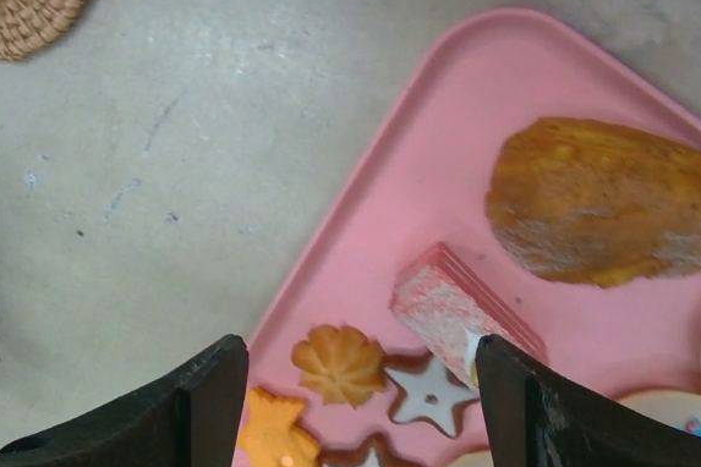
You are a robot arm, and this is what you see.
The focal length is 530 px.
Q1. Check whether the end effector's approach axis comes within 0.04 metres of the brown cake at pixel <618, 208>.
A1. No.

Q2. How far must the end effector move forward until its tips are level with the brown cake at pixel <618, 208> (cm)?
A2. ~5.5 centimetres.

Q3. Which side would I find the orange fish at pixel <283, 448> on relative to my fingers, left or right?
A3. Left.

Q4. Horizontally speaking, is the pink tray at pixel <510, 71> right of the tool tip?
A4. Yes.

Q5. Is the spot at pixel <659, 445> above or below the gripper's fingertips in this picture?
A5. Below.

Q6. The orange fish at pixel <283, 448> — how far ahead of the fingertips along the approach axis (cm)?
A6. ~2.0 centimetres.

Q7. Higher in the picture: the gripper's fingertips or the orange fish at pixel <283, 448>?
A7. The gripper's fingertips.

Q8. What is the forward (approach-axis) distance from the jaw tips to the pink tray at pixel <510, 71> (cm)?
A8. ~10.3 centimetres.

